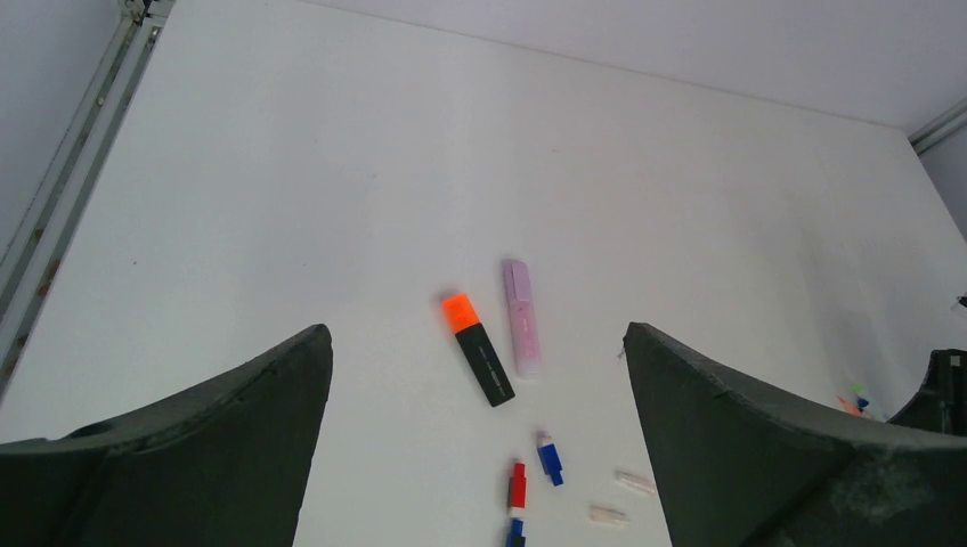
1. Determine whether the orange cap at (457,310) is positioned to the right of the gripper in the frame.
No
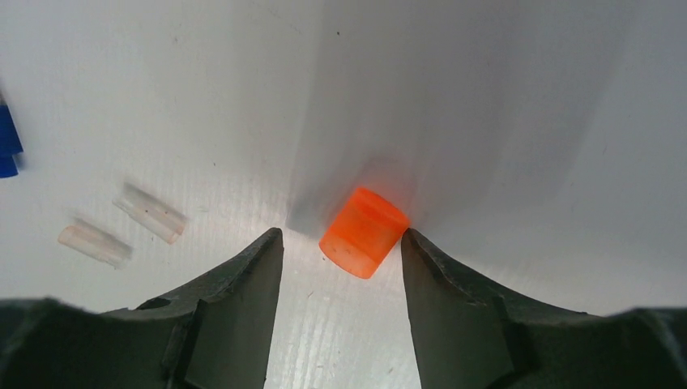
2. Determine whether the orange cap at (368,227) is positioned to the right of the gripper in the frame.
Yes
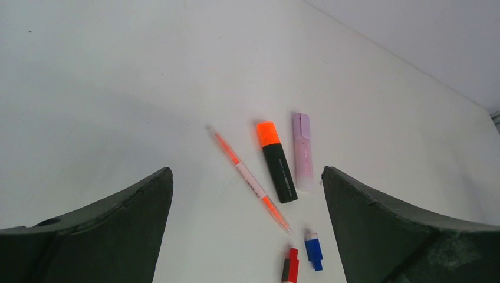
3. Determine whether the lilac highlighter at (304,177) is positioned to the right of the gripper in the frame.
Yes
